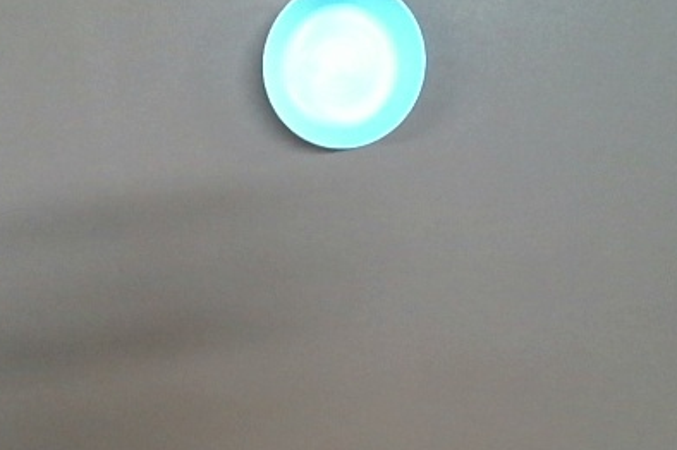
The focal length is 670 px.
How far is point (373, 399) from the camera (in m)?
0.61
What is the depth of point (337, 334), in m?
0.59
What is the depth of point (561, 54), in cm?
51.9
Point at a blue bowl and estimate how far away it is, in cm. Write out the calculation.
Position in the image: (346, 45)
Opposite edges: (263, 63), (425, 63)
Size in the image = 425 - 263 = 162 px
Real size ≈ 12.2 cm
Depth = focal length × real size / size in the image = 670 × 12.2 / 162 = 50.5 cm
